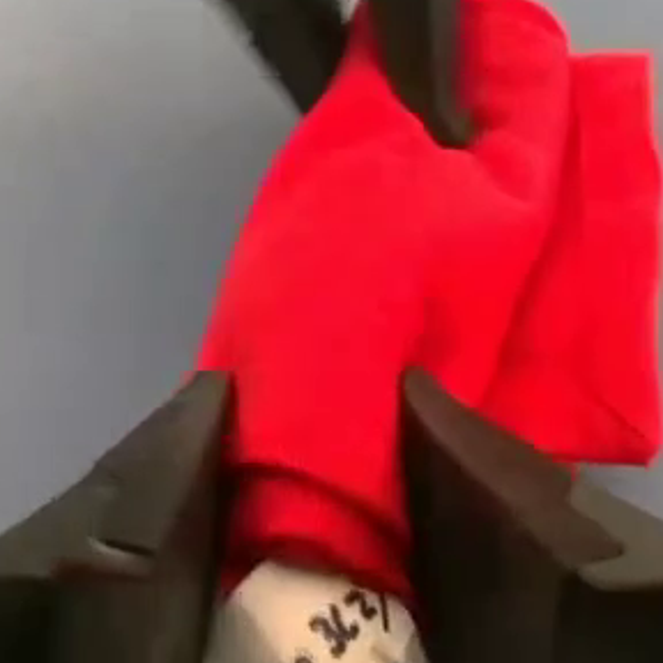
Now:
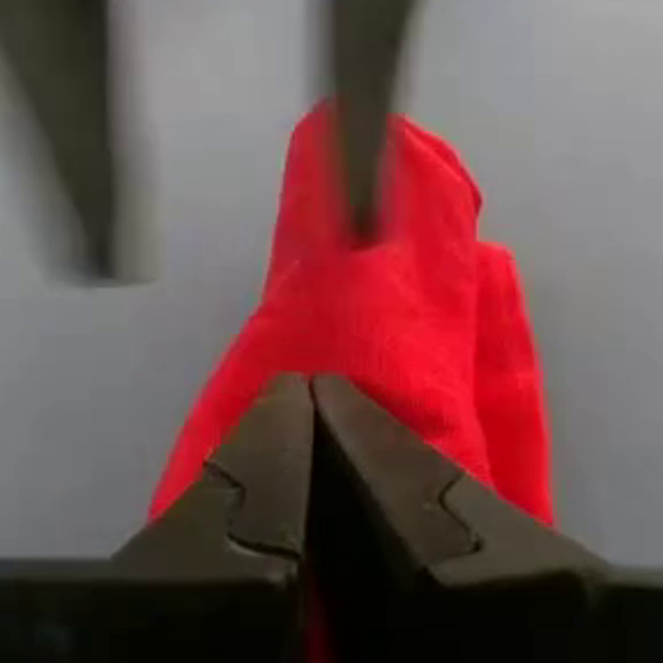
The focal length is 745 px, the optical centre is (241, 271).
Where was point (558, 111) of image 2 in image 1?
out of view
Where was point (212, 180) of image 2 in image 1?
hidden
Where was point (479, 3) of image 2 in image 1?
out of view
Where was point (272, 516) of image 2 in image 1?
on the gripper
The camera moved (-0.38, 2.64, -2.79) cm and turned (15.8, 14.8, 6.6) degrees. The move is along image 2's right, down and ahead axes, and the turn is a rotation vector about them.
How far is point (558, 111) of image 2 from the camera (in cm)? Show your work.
Match in image 1: out of view, so can't triangulate
Depth ~ 21.0 cm
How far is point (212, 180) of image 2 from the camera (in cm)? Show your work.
Match in image 1: hidden, so can't triangulate
Depth ~ 20.6 cm
